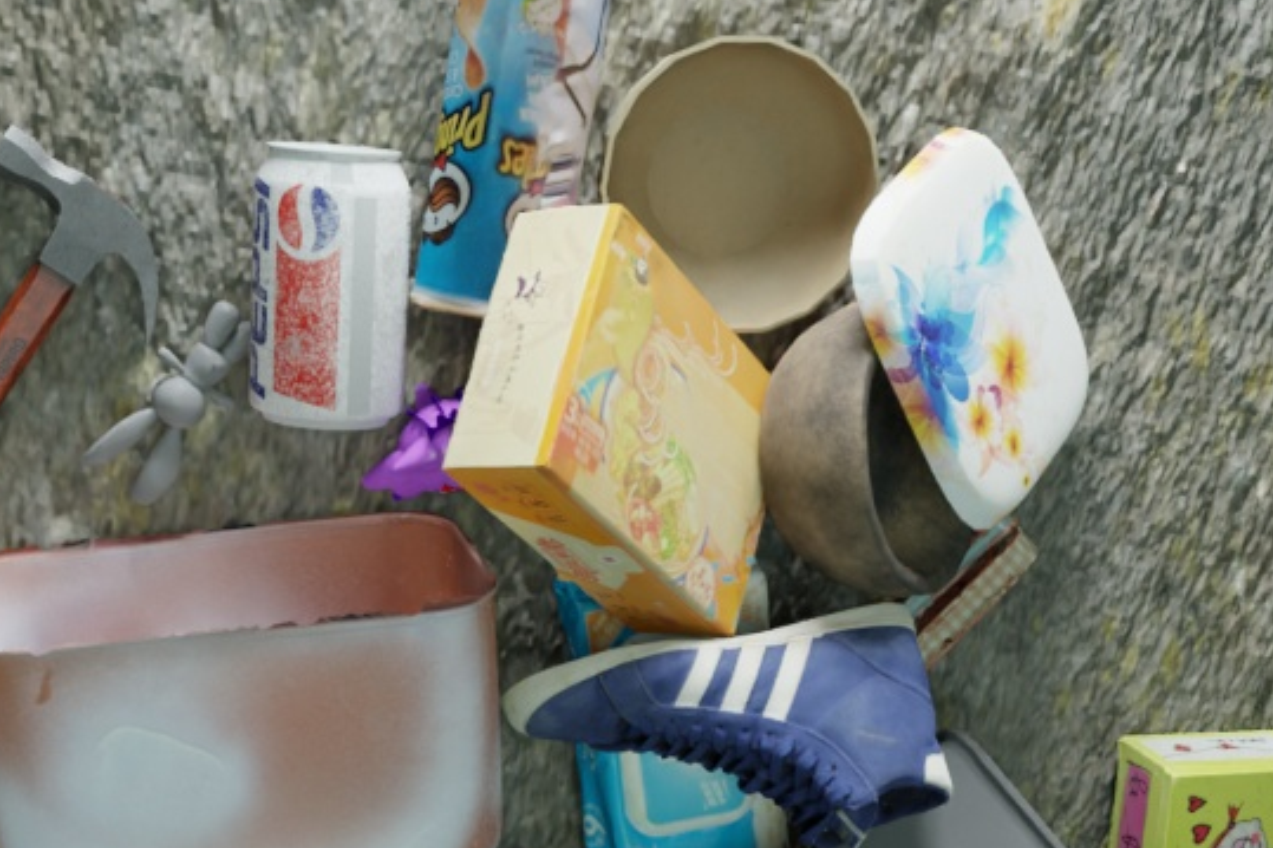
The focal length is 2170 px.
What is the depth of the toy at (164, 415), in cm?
111.8
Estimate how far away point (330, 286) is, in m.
1.058
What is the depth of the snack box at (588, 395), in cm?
109.9
